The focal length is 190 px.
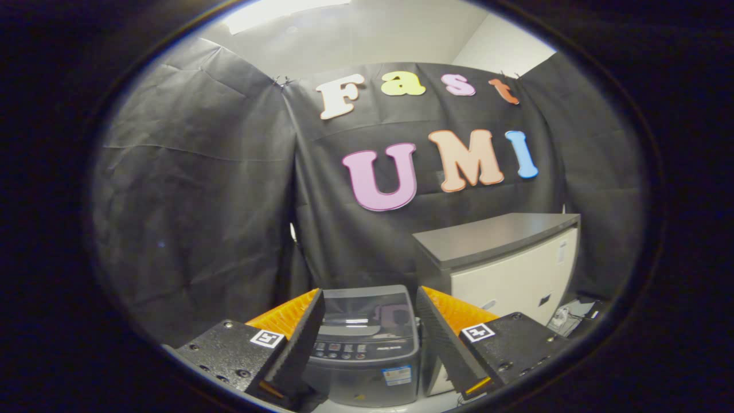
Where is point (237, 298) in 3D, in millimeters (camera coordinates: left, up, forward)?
(394, -282, 387)

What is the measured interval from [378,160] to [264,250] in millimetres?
525

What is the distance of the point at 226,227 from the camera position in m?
0.415

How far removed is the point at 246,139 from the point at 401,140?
0.556m

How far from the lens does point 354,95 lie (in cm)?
63.2

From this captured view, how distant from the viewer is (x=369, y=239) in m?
0.647

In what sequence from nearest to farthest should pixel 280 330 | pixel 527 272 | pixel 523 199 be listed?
pixel 280 330 < pixel 527 272 < pixel 523 199

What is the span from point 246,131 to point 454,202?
2.627 ft

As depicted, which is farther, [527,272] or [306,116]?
[306,116]

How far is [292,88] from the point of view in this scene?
0.647 m

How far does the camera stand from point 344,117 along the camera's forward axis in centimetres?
63.8

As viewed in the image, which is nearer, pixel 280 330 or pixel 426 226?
pixel 280 330

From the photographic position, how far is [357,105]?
2.087 feet

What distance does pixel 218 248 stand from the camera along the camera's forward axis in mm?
379

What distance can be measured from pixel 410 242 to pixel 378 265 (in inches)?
5.92

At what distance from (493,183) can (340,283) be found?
29.16 inches

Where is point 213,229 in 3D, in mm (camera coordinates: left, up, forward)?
(432, -49, 372)

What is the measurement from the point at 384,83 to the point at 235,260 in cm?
95.9

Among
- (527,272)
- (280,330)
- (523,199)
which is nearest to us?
(280,330)

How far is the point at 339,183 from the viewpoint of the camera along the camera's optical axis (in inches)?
25.50

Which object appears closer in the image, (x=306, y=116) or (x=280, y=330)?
(x=280, y=330)

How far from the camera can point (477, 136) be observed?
0.627 metres

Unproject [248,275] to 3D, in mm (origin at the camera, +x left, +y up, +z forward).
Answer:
(376, -214, 450)
